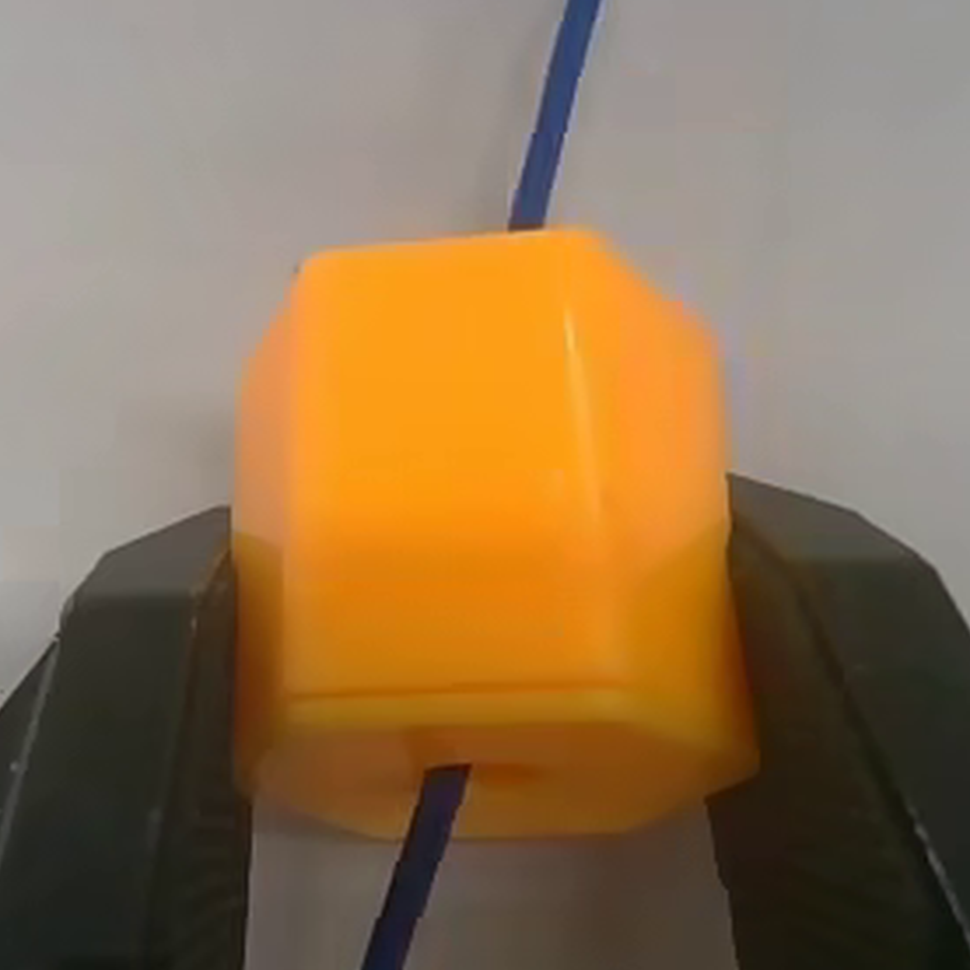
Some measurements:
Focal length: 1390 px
Edge to edge, the yellow block spans 3 cm.
From the lens, the yellow block is about 8 cm away.
